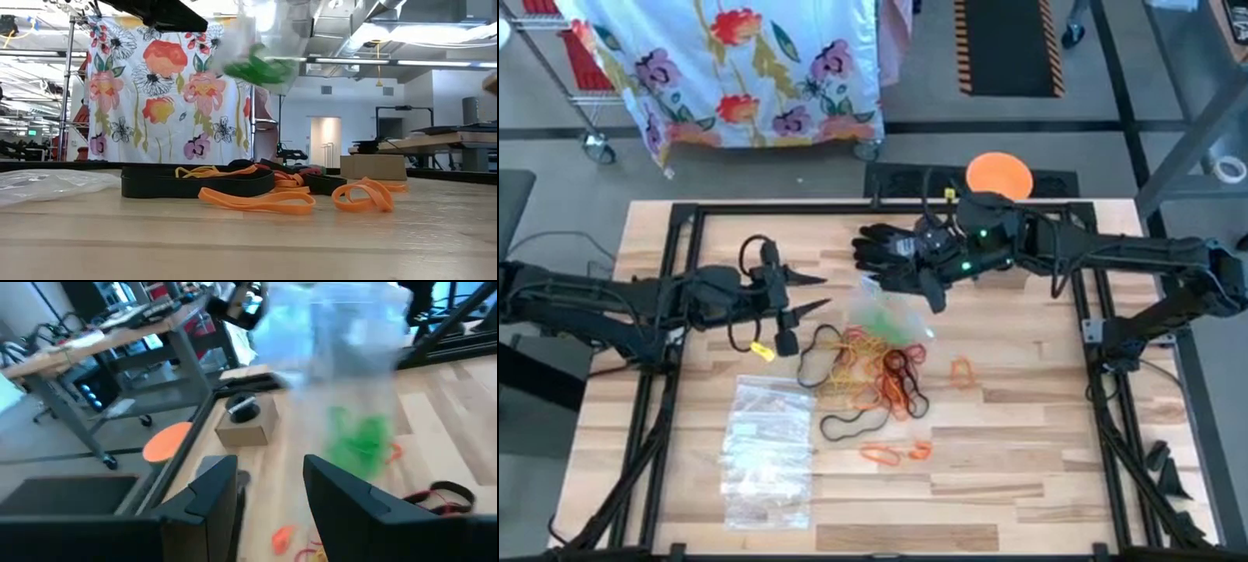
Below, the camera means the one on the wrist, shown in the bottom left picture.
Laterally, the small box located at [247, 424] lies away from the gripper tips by 0.017 metres to the left.
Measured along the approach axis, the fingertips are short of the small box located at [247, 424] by 0.378 metres.
